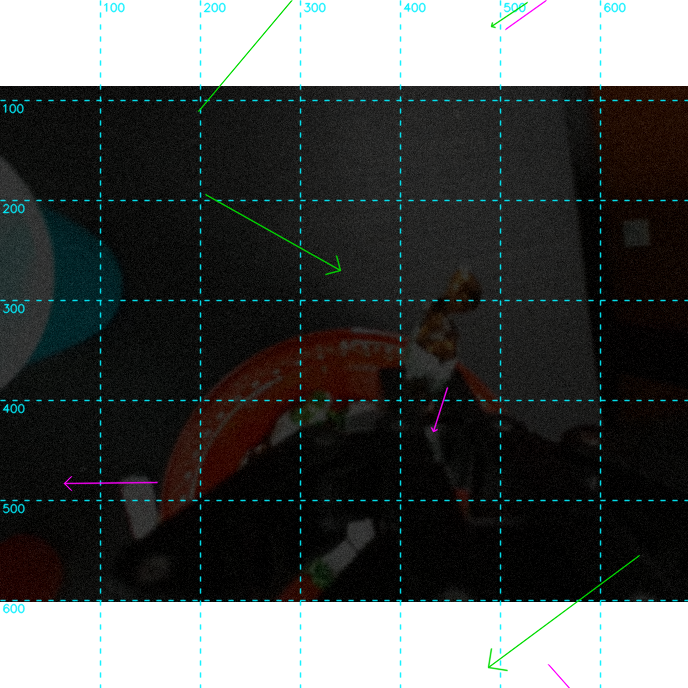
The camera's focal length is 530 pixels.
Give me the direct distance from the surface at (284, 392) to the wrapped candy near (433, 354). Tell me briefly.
11.4 centimetres or so.
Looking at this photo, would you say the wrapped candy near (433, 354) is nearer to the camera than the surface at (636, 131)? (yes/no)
yes
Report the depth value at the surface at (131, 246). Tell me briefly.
Estimated at 28.0 centimetres.
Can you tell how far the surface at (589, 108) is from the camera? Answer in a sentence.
The depth is 104.5 centimetres.
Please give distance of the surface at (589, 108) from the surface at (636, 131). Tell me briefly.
roughly 10.4 centimetres
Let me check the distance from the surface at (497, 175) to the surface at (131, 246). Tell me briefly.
Around 20.2 centimetres.
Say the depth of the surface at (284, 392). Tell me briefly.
Looks like 25.4 centimetres.
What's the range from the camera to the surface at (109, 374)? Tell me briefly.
28.4 centimetres from the camera.
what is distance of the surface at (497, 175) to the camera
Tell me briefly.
Maybe 29.2 centimetres.
